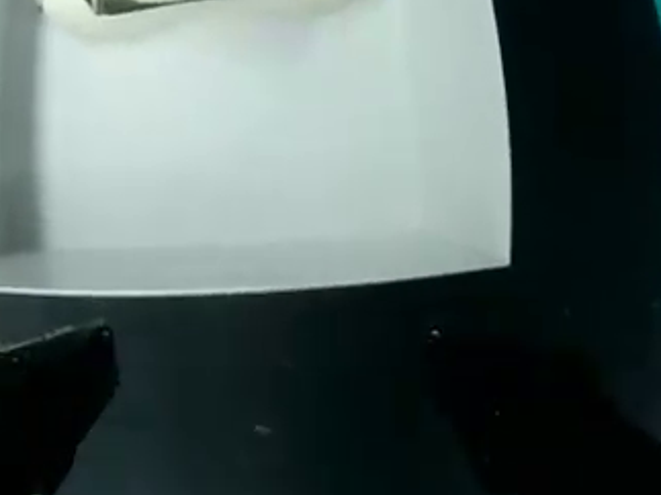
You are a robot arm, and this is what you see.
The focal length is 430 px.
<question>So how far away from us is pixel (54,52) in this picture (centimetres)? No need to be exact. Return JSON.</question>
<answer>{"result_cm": 28}</answer>
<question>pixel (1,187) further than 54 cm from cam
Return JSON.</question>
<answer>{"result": false}</answer>
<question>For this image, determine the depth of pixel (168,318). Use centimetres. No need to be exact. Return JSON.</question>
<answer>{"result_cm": 34}</answer>
